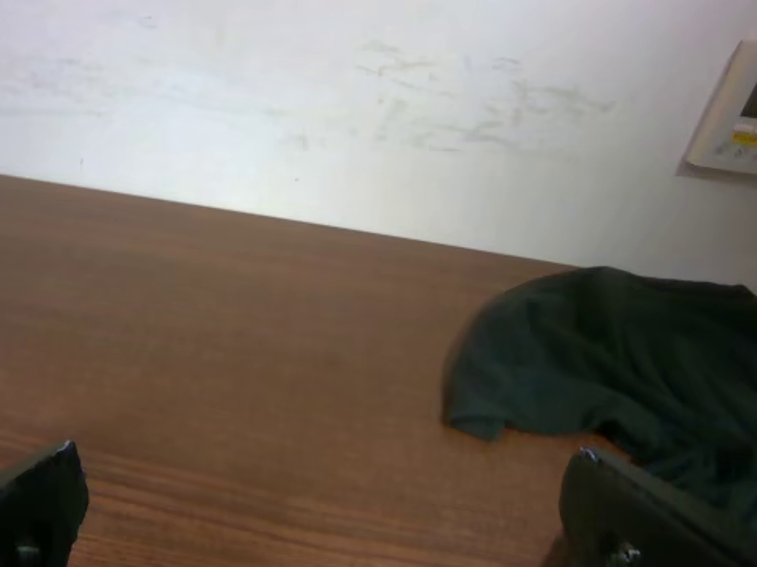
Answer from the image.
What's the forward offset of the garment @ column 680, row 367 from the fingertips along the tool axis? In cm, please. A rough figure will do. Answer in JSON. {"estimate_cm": 28}
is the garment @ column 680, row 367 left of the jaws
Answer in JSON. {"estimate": false}
